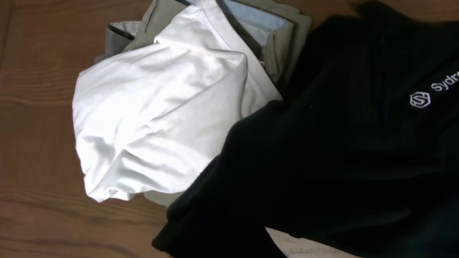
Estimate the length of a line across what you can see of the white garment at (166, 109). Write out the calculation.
True span ~ 23.5 cm
Endpoints: (81, 162), (254, 56)
Apparent span = sqrt((254 - 81)**2 + (162 - 56)**2) = 203 px
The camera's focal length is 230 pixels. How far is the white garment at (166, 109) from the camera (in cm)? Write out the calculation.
Depth = focal length * true span / apparent span = 230 * 23.5 / 203 = 26.6 cm
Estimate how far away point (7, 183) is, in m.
0.450
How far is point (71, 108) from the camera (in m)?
0.433
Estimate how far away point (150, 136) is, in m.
0.270
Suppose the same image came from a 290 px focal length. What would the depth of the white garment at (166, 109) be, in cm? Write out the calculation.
Depth = focal length * true span / apparent span = 290 * 23.5 / 203 = 33.6 cm
